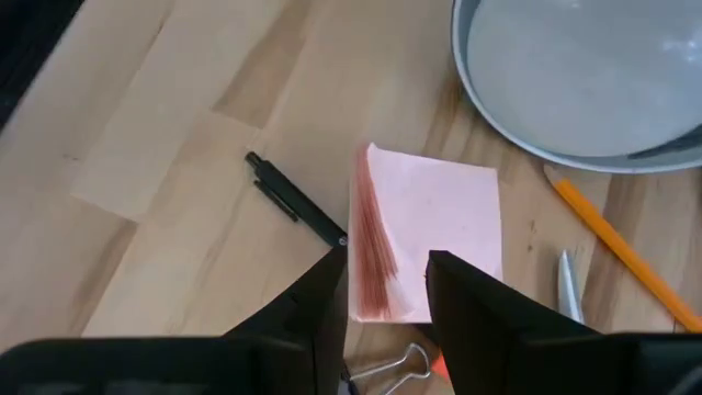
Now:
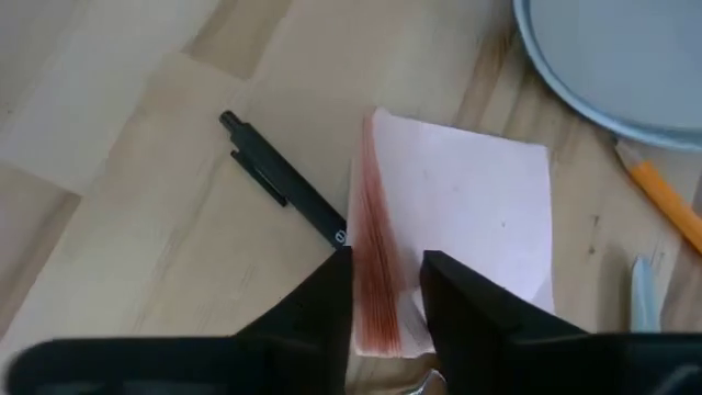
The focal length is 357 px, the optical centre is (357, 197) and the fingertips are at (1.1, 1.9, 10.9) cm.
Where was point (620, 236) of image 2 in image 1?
[550, 236]
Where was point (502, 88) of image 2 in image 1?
[457, 127]
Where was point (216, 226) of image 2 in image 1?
[244, 239]
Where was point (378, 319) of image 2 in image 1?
[372, 293]
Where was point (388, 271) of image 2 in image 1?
[379, 259]
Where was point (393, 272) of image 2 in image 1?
[383, 260]
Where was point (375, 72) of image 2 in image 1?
[361, 116]
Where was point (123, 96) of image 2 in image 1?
[167, 144]
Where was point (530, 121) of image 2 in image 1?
[480, 151]
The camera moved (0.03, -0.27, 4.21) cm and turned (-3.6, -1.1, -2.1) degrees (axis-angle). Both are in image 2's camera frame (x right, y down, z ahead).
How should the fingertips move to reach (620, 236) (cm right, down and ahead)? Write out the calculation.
In image 1: (550, 236)
Lens distortion: small
Without the rotation = (550, 236) rotated by (3.6, 1.1, 2.1) degrees = (557, 221)
Disparity in x = 557 - 620 = -63 px
Pixels from centre = 557 - 357 = 200 px
Depth = (focal length * move right - pixels from centre * move ahead) / disparity = (357 * 0.03 - 200 * 4.21) / (-63) = (10.71 - 842) / (-63) = -831.29 / (-63) = 13.2 cm
Right of the camera = (x - centre x) * depth / focal length = (620 - 357) * 13.2 / 357 = 9.7 cm
Down from the camera = (y - centre y) * depth / focal length = (236 - 197) * 13.2 / 357 = 1.4 cm
Offset = (right, down, depth) - fingertips = (9.7, 1.4, 13.2) - (1.1, 1.9, 10.9) = (8.6, -0.5, 2.3) cm
If I closed now, would that point be between the fingertips? no
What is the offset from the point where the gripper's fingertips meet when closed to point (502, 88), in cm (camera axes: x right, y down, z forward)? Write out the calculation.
In image 1: (457, 127)
Lens distortion: small
Without the rotation = (457, 127) rotated by (3.6, 1.1, 2.1) degrees = (469, 107)
Disparity in x = 469 - 502 = -33 px
Pixels from centre = 469 - 357 = 112 px
Depth = (focal length * move right - pixels from centre * move ahead) / disparity = (357 * 0.03 - 112 * 4.21) / (-33) = (10.71 - 471.52) / (-33) = -460.81 / (-33) = 14.0 cm
Right of the camera = (x - centre x) * depth / focal length = (502 - 357) * 14.0 / 357 = 5.7 cm
Down from the camera = (y - centre y) * depth / focal length = (88 - 197) * 14.0 / 357 = -4.3 cm
Offset = (right, down, depth) - fingertips = (5.7, -4.3, 14.0) - (1.1, 1.9, 10.9) = (4.6, -6.2, 3.1) cm
If I closed now, would that point be between the fingertips? no
